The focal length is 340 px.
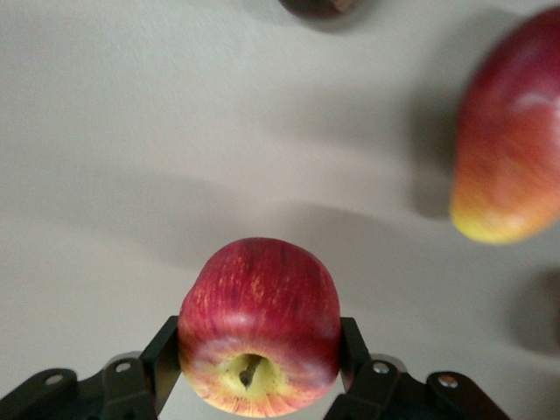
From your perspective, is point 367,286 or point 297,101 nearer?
point 297,101

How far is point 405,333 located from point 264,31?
237mm

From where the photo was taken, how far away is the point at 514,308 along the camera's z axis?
24.6cm

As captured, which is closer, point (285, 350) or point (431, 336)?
point (285, 350)

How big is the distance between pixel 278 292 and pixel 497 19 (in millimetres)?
192

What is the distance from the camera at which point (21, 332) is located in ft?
1.026

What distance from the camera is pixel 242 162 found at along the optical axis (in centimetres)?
23.1

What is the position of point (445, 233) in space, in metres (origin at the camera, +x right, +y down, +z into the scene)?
(0.112, 0.013, 0.232)

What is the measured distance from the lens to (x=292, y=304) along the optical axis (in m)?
0.123

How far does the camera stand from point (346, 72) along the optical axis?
0.673 feet

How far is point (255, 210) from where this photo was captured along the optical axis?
24.2 centimetres

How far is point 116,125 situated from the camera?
0.233 m

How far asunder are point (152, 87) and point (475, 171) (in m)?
0.202

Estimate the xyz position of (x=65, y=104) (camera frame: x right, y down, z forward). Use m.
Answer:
(-0.150, -0.075, 0.232)

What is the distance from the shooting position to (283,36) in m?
0.202

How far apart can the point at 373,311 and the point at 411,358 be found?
54mm

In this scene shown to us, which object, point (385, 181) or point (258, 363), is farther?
point (385, 181)

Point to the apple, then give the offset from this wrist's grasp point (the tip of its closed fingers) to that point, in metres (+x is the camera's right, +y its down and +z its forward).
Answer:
[261,325], offset (0.003, -0.022, -0.044)
